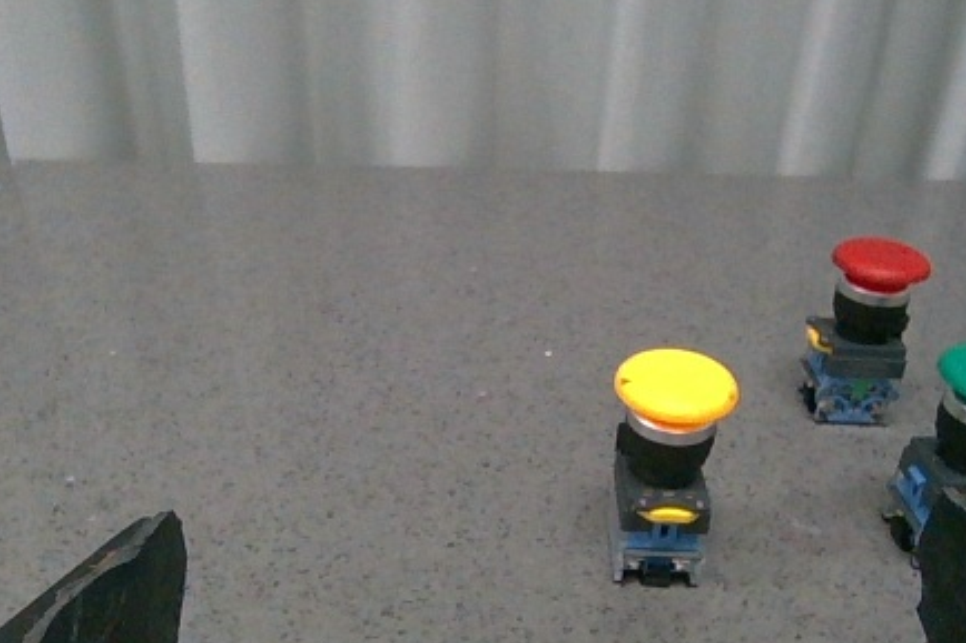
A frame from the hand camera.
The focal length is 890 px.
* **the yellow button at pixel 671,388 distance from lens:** 27.4 cm
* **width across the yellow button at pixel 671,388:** 3.8 cm
